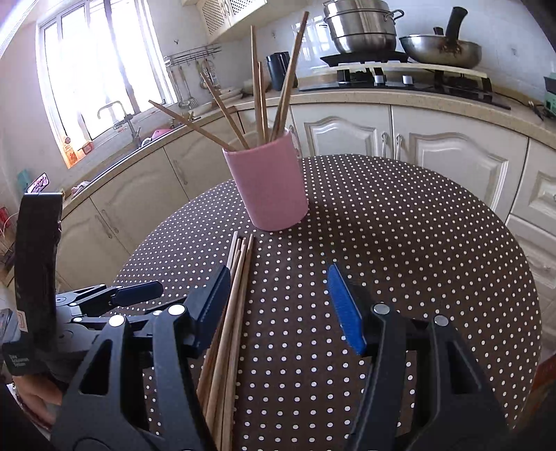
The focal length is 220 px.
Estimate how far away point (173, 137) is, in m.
0.864
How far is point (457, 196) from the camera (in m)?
0.223
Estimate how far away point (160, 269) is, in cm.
26.3
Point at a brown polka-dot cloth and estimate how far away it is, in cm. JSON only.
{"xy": [412, 237], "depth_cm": 20.0}
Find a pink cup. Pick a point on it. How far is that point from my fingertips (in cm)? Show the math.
Where the fingertips would meet: pixel (280, 273), depth ≈ 12.9 cm
Pink cup: pixel (267, 174), depth ≈ 22.3 cm
Forward = object depth − fingertip depth = 22.3 − 12.9 = 9.4 cm
Right of the fingertips ≈ -1.3 cm
Down from the fingertips ≈ -7.8 cm
Distance = √(forward² + right² + down²) = √(9.4² + (-1.3)² + (-7.8)²) = 12.3 cm
